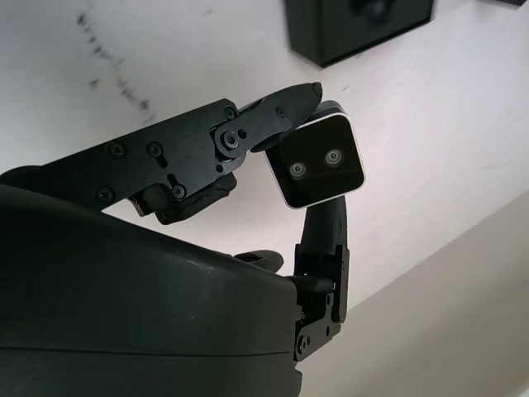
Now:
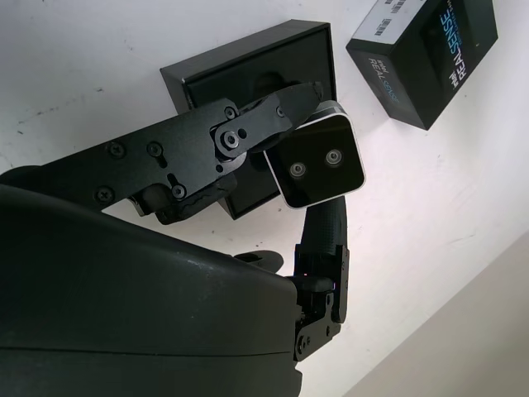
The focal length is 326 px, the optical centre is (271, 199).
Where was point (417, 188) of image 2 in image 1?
[473, 96]
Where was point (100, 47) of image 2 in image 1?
out of view
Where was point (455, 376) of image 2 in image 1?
[455, 302]
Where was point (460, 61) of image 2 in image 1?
out of view
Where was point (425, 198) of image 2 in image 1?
[478, 109]
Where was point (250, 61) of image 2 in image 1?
out of view
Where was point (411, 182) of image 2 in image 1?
[470, 87]
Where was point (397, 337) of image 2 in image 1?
[413, 258]
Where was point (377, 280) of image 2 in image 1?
[411, 192]
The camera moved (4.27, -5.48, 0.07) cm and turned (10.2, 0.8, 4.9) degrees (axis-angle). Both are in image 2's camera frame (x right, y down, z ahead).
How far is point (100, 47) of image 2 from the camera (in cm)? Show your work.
Same point in image 1: out of view, so can't triangulate
Estimated depth ≈ 15.5 cm
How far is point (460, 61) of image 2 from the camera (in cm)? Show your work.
Same point in image 1: out of view, so can't triangulate
Estimated depth ≈ 24.0 cm
